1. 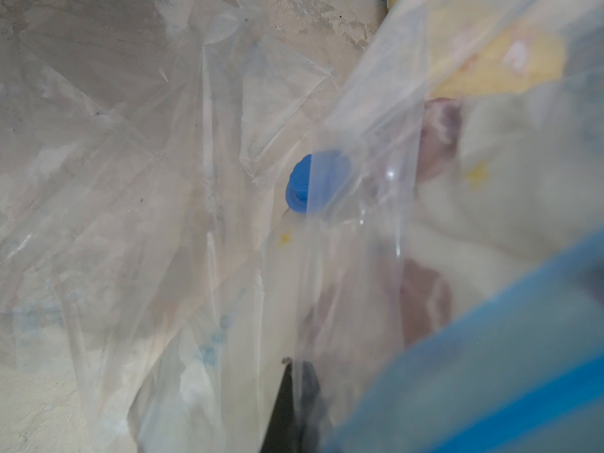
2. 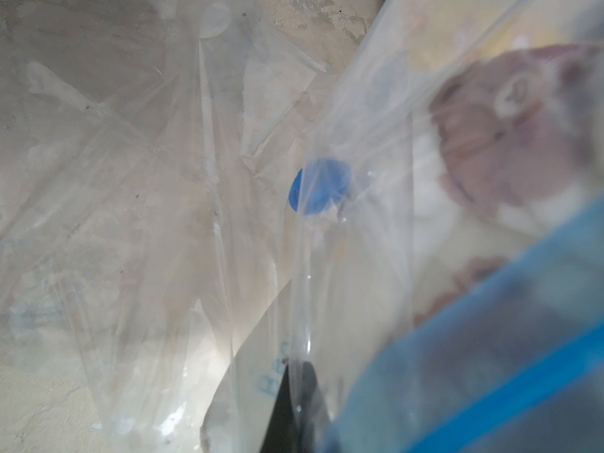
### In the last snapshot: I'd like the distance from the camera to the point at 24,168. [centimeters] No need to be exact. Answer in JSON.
{"estimate_cm": 22}

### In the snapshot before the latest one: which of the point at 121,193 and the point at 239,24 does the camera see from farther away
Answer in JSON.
{"estimate": "point at 239,24"}

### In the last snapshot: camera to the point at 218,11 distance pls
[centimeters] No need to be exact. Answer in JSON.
{"estimate_cm": 28}

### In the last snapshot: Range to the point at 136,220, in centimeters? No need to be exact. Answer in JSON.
{"estimate_cm": 25}

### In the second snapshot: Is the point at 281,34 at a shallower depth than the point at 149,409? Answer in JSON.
{"estimate": false}

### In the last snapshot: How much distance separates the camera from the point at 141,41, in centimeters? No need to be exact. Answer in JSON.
{"estimate_cm": 25}

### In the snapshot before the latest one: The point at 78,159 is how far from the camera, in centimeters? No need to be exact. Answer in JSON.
{"estimate_cm": 24}

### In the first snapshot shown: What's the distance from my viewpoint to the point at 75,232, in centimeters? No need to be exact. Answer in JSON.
{"estimate_cm": 23}

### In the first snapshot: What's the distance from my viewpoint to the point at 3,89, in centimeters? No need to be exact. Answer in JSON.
{"estimate_cm": 22}

